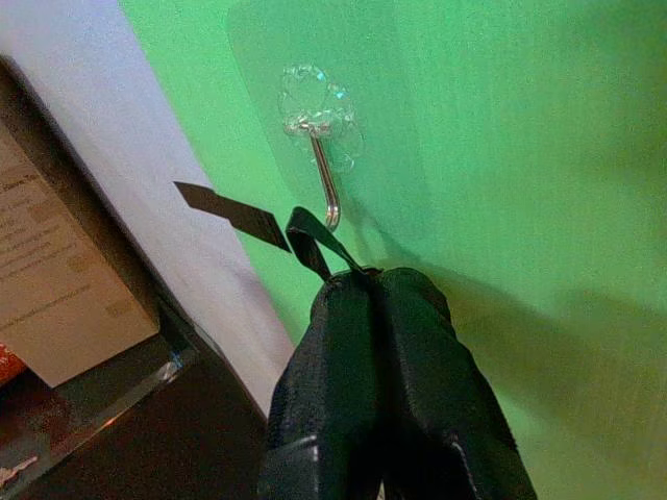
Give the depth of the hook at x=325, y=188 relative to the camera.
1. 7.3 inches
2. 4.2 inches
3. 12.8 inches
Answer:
2
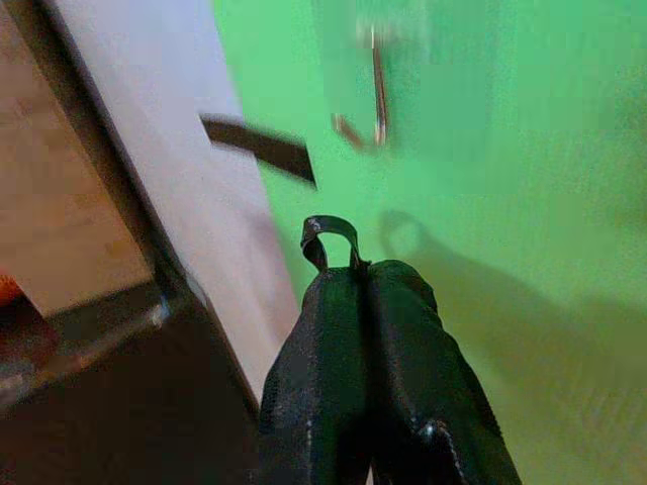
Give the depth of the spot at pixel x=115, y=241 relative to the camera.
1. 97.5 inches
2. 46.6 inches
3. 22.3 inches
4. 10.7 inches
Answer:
3
